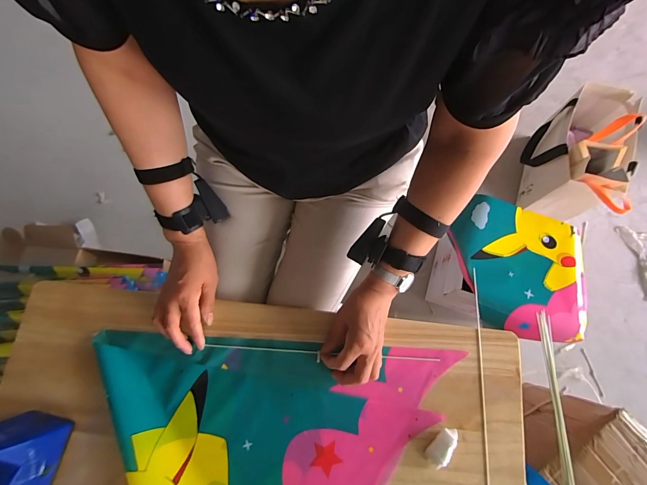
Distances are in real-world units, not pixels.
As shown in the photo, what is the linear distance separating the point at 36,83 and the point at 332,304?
140.5cm

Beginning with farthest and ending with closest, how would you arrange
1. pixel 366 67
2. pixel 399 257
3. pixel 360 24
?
pixel 399 257
pixel 366 67
pixel 360 24

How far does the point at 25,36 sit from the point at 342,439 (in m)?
1.684

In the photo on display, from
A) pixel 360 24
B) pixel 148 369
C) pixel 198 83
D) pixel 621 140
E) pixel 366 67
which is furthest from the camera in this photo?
pixel 621 140

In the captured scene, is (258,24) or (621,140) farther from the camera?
(621,140)

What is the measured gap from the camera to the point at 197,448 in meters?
0.430

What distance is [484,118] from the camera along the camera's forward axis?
0.285 meters

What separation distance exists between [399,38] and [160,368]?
50.6 cm

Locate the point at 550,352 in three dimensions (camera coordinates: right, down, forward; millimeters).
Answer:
(452, 220, 589)

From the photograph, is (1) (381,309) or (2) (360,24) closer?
(2) (360,24)

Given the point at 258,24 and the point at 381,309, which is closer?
the point at 258,24

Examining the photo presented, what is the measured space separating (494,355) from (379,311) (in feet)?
0.665

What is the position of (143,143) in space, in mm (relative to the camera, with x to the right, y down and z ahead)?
(-220, -121, 379)

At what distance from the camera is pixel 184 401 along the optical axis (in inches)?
17.58

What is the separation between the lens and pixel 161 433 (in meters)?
0.429

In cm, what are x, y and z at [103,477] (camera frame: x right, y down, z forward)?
(-30.9, 33.1, 42.3)

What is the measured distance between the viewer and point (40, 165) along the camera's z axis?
1.064 meters

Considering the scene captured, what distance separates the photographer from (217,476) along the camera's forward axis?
0.423 metres

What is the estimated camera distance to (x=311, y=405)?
0.443 metres

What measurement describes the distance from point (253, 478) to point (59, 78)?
1466 mm

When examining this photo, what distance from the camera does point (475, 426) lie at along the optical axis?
1.427ft

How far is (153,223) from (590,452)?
1.362 meters

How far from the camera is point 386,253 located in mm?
408
